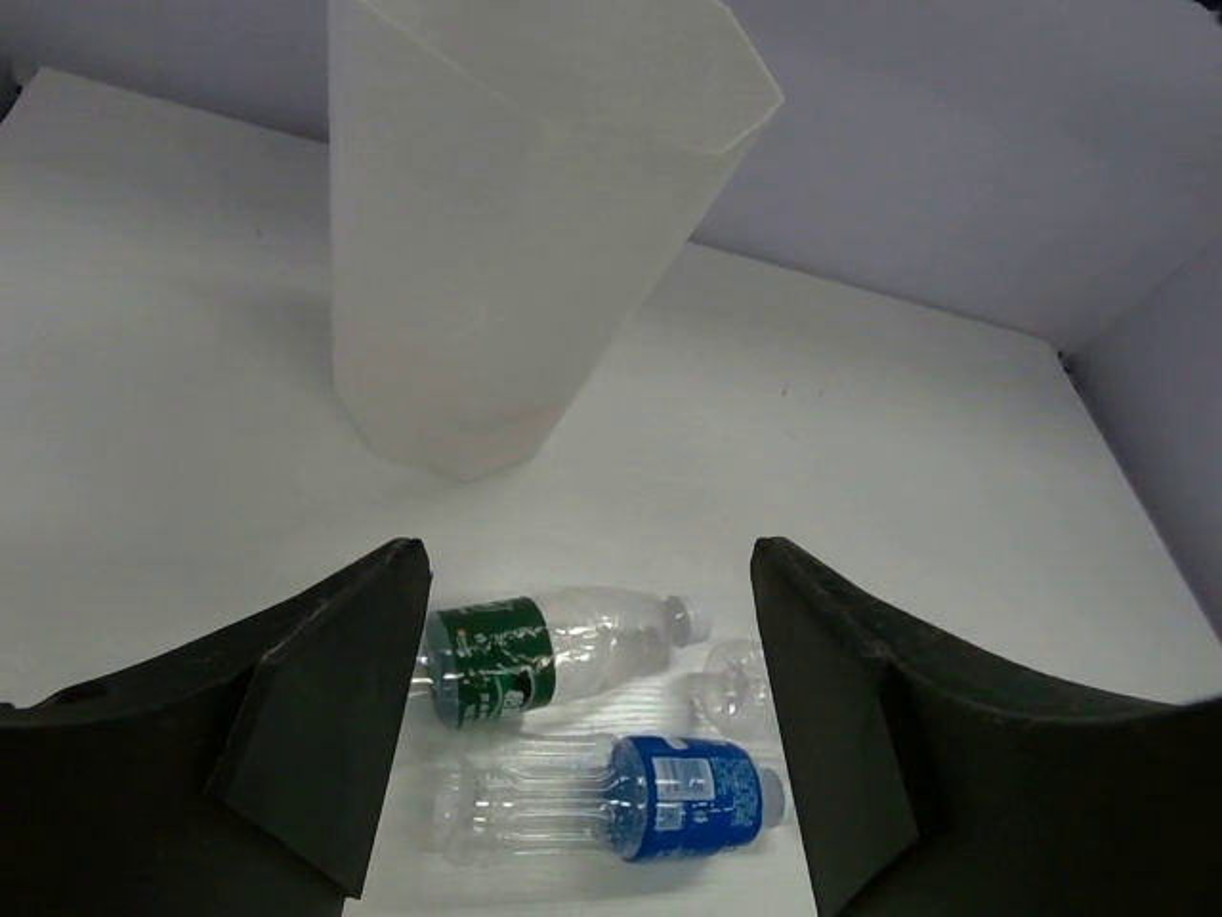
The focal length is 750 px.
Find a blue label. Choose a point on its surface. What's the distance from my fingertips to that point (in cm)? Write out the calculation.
Where the fingertips would meet: pixel (587, 551), depth ≈ 14.9 cm
Blue label: pixel (690, 801), depth ≈ 38.0 cm
Forward = object depth - fingertip depth = 38.0 - 14.9 = 23.1 cm
Right of the fingertips ≈ 4.4 cm
Down from the fingertips ≈ 15.3 cm
Total distance = √(forward² + right² + down²) = √(23.1² + 4.4² + 15.3²) = 28.1 cm
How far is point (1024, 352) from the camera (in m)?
0.916
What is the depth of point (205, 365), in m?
0.486
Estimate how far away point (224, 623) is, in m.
0.404
